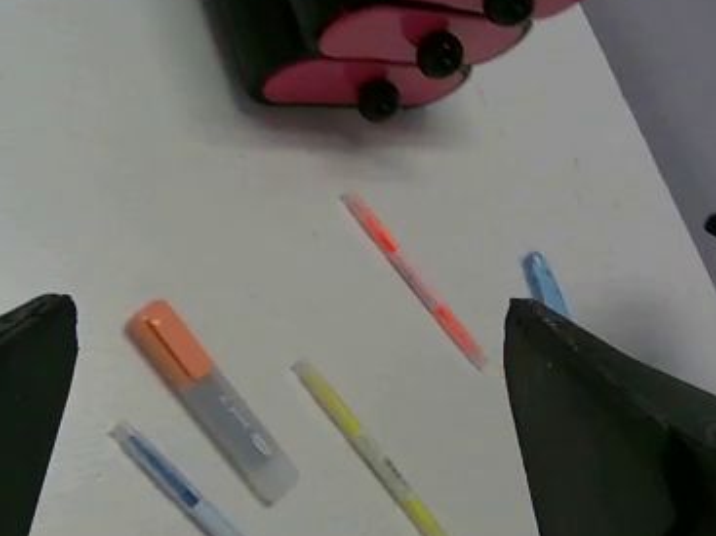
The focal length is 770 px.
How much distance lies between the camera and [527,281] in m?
0.613

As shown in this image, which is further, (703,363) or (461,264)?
(703,363)

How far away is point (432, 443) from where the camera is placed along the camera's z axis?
0.482m

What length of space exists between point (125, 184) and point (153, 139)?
3.8 cm

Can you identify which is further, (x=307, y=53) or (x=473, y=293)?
(x=473, y=293)

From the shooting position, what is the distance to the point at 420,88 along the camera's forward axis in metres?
0.560

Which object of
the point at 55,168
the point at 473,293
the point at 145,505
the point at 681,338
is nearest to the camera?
the point at 145,505

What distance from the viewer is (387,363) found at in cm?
48.4

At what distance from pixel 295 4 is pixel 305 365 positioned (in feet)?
0.679

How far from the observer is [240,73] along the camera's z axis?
499mm

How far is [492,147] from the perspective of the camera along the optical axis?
0.656 meters

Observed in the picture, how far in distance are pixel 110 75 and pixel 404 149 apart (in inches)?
9.19

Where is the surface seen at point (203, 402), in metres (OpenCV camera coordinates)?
(-0.077, 0.067, 0.381)

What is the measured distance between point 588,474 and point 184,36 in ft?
1.437

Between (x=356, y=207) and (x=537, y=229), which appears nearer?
(x=356, y=207)

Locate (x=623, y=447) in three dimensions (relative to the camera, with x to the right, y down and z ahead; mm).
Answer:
(31, 21, 94)

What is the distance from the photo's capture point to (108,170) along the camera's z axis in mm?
407

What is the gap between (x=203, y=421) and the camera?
38.8 cm

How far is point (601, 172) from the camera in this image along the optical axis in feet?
2.512

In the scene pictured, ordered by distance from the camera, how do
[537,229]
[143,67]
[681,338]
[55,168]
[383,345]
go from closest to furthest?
[55,168] → [143,67] → [383,345] → [537,229] → [681,338]

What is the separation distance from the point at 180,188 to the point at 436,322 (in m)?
0.198

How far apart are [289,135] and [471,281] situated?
6.80 inches

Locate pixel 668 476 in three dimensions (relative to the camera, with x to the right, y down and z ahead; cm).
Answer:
(3.2, 2.2, 8.2)
